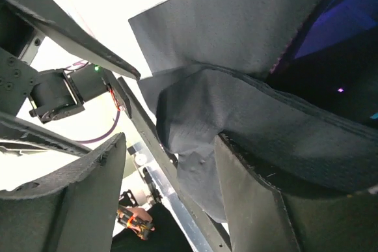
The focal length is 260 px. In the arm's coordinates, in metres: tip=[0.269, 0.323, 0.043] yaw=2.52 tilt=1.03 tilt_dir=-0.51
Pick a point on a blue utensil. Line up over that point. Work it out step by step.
Blue utensil: at (336, 21)
Going straight down, the gripper lands at: (191, 124)
Error right in the picture: about 0.035 m
Error up in the picture: about 0.092 m
Picture right, in the arm's axes = (cos(yaw), sin(yaw)) = (cos(2.52), sin(2.52)) = (-0.813, 0.582)
Picture up, in the arm's axes = (-sin(yaw), cos(yaw)) = (-0.582, -0.813)
Move = error right * picture right + error up * picture up = 0.035 * (-0.813, 0.582) + 0.092 * (-0.582, -0.813) = (-0.082, -0.054) m
New position = tip + move = (0.269, 0.323) + (-0.082, -0.054) = (0.187, 0.269) m
Length of the move = sqrt((-0.082)^2 + (-0.054)^2) = 0.098 m
Lined up already (within 0.02 m)? 0.098 >= 0.02, so no
